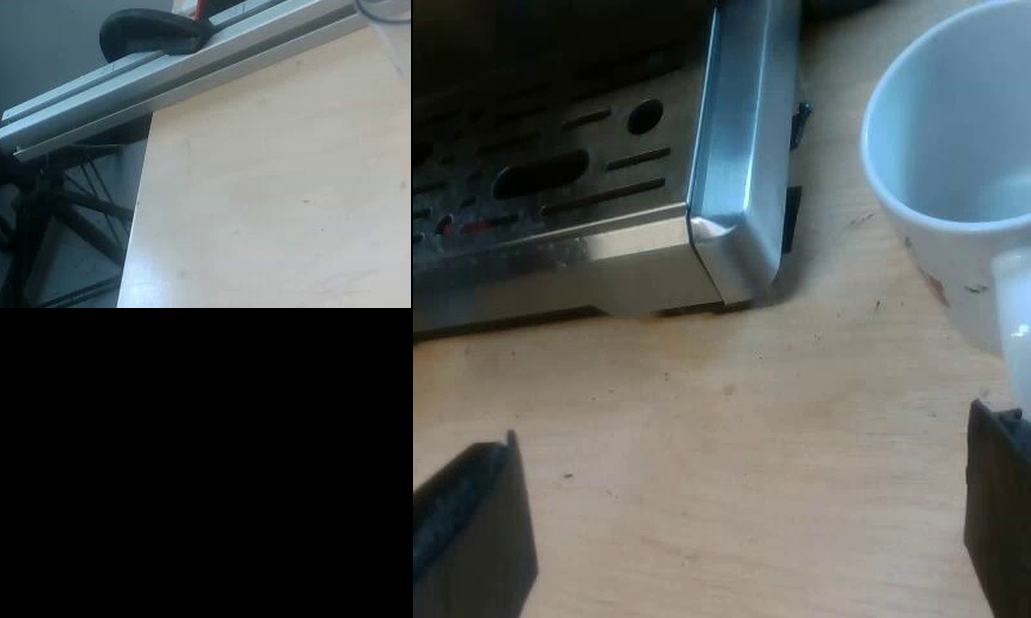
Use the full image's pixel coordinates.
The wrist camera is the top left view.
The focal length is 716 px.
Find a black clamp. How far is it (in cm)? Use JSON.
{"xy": [147, 33], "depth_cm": 45.3}
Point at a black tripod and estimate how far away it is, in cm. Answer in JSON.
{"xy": [18, 284], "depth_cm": 170.4}
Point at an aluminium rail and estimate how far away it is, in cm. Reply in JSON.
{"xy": [229, 46], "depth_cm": 43.0}
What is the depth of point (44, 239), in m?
1.818
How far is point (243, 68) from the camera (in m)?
0.438
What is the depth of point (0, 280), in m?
1.828
